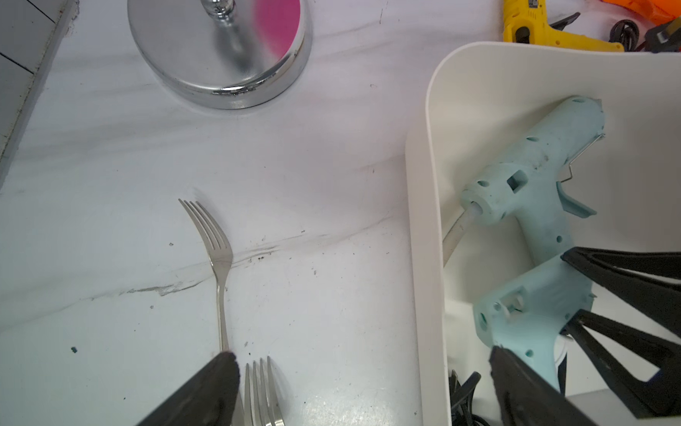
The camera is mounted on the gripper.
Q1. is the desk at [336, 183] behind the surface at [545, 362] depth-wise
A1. Yep

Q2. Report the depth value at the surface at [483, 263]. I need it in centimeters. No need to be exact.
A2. 23

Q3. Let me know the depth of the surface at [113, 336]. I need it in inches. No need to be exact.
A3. 8

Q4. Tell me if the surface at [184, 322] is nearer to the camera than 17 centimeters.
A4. Nope

